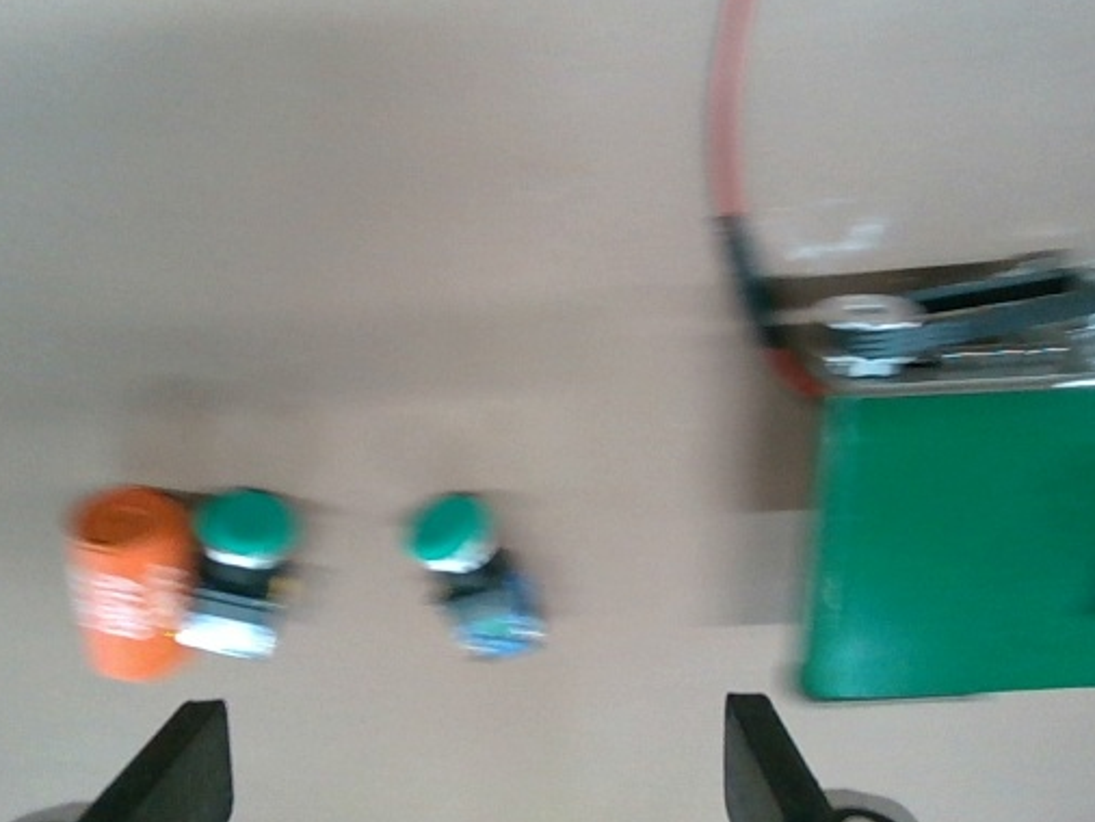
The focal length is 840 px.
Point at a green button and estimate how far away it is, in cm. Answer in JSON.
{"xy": [256, 524], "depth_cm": 37.0}
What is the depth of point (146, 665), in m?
0.384
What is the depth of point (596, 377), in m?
0.360
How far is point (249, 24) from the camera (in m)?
0.292
